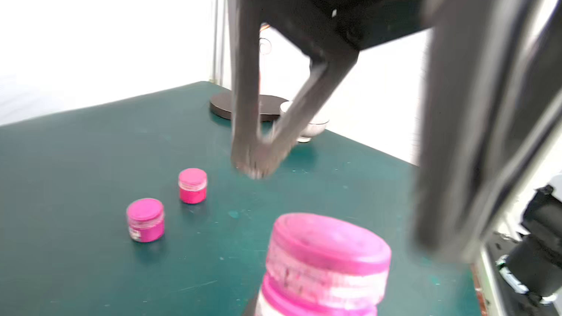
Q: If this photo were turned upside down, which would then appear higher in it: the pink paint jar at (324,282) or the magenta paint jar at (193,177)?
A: The pink paint jar.
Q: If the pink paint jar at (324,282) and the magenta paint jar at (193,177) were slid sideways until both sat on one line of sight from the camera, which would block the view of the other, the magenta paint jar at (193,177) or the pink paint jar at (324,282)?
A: The pink paint jar.
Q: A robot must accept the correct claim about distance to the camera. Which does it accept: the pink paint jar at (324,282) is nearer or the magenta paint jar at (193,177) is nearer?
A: The pink paint jar is nearer.
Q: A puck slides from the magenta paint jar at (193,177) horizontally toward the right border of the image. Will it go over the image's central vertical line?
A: Yes.
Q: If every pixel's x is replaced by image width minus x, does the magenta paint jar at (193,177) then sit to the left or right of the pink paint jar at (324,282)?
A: Right.
